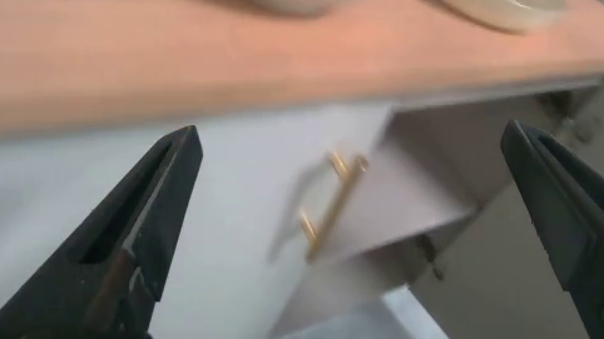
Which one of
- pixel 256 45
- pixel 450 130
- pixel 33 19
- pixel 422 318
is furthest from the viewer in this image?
pixel 422 318

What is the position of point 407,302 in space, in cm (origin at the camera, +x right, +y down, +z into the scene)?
(27.0, 33.7, 103.1)

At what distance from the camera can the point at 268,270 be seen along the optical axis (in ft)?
1.423

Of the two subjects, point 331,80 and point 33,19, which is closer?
point 33,19

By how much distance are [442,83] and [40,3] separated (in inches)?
8.49

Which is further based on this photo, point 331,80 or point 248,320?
point 248,320

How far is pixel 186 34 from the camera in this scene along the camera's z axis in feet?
0.591

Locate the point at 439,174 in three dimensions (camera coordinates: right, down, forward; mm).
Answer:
(262, 9, 763)

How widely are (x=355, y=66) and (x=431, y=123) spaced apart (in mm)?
618

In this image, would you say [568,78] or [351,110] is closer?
[351,110]

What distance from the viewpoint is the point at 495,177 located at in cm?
68.1

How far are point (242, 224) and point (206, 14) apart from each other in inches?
6.81

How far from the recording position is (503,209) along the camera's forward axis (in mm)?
677

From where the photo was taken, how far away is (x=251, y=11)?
210mm

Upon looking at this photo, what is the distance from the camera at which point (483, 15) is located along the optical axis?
30.3cm

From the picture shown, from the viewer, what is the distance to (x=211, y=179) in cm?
25.4

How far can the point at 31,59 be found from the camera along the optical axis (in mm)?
144

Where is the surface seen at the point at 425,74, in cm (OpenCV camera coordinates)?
(7.5, -5.8, 23.9)

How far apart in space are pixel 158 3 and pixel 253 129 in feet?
0.260

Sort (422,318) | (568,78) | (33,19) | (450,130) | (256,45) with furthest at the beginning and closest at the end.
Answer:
(422,318)
(450,130)
(568,78)
(256,45)
(33,19)

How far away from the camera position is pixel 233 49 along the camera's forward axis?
0.611 feet

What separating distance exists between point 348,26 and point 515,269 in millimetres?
623

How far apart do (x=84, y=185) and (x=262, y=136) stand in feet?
0.312
